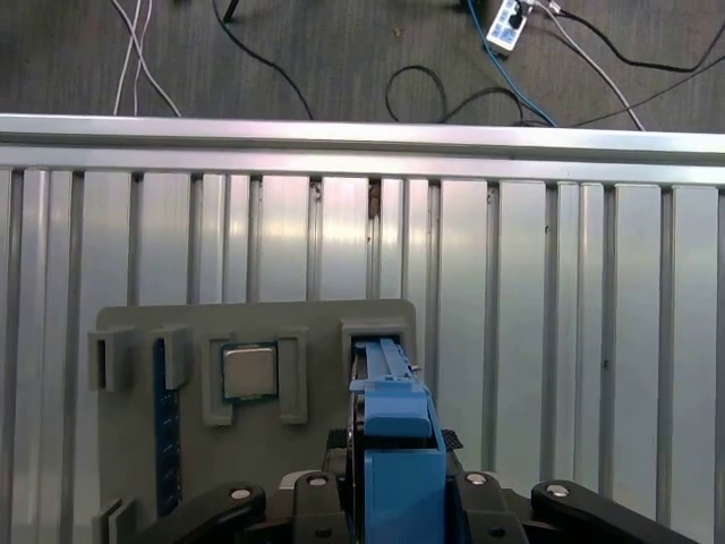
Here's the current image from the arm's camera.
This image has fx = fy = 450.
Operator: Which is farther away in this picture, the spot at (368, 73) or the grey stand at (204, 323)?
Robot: The spot at (368, 73)
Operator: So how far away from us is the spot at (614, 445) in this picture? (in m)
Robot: 0.301 m
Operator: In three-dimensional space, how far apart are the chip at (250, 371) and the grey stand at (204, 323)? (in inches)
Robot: 1.7 in
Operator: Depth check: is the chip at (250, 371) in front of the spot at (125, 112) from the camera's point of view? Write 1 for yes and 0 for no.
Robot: 1
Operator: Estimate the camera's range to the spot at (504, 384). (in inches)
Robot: 11.9 in
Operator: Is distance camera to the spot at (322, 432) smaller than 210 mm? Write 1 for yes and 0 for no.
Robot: 0
